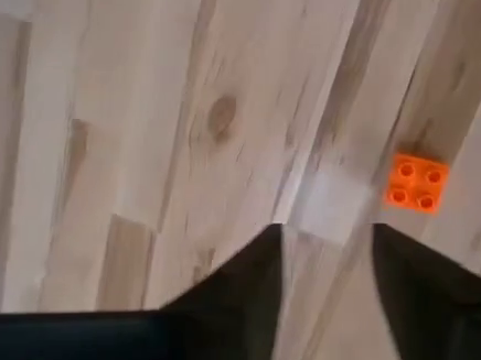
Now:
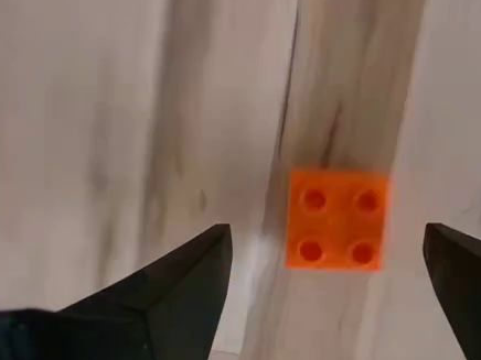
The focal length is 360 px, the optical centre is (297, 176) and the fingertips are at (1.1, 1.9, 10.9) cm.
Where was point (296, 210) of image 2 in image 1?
[395, 174]
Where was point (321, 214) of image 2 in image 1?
[408, 178]
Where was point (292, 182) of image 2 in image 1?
[395, 159]
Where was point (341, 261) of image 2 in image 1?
[414, 204]
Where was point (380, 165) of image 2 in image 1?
[446, 159]
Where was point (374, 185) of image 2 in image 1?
[440, 169]
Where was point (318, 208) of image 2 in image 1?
[407, 175]
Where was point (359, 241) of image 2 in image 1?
[425, 196]
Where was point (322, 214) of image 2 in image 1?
[409, 178]
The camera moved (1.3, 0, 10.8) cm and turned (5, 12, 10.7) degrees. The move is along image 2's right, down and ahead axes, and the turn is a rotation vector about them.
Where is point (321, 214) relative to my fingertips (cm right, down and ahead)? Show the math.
Same point in image 1: (408, 178)
Lens distortion: small
Corrected for the turn = (408, 178) rotated by (-5, -12, -10.7) degrees = (331, 196)
Parallax in y = 196 - 214 = -18 px
Pixels from centre = 196 - 176 = 20 px
Depth = (focal length * move down - pixels from centre * move ahead) / parallax = (360 * 0 - 20 * 10.8) / (-18) = (0 - 216) / (-18) = -216 / (-18) = 12.0 cm
Right of the camera = (x - centre x) * depth / focal length = (321 - 297) * 12.0 / 360 = 0.8 cm
Down from the camera = (y - centre y) * depth / focal length = (214 - 176) * 12.0 / 360 = 1.3 cm
From the fingertips = (right, down, depth) - fingertips = (0.8, 1.3, 12.0) - (1.1, 1.9, 10.9) = (-0.3, -0.6, 1.1) cm
If I closed now, would that point be between the fingertips? maybe
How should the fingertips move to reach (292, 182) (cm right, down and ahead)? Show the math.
Same point in image 1: (395, 159)
Lens distortion: small
Corrected for the turn = (395, 159) rotated by (-5, -12, -10.7) degrees = (316, 180)
Parallax in x = 316 - 292 = 24 px
Pixels from centre = 316 - 297 = 19 px
Depth = (focal length * move right - pixels from centre * move ahead) / parallax = (360 * 1.3 - 19 * 10.8) / 24 = (468 - 205.2) / 24 = 262.8 / 24 = 11.0 cm
Right of the camera = (x - centre x) * depth / focal length = (292 - 297) * 11.0 / 360 = -0.2 cm
Down from the camera = (y - centre y) * depth / focal length = (182 - 176) * 11.0 / 360 = 0.2 cm
From the fingertips = (right, down, depth) - fingertips = (-0.2, 0.2, 11.0) - (1.1, 1.9, 10.9) = (-1.3, -1.7, 0.1) cm
If I closed now, would that point be between the fingertips? maybe
